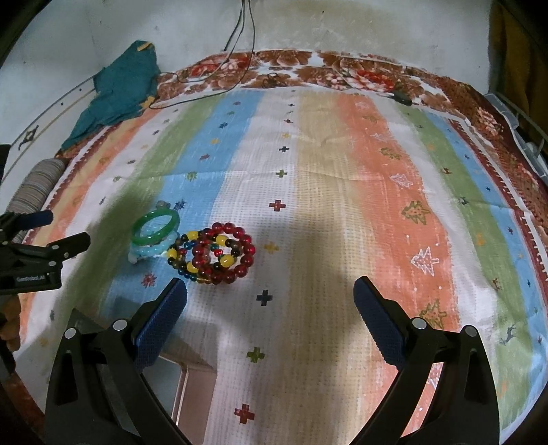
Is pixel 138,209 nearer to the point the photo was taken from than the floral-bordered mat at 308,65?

Yes

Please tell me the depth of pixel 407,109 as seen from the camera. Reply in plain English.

The depth is 45.6 cm.

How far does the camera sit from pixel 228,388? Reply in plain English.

I'd estimate 14.0 cm.

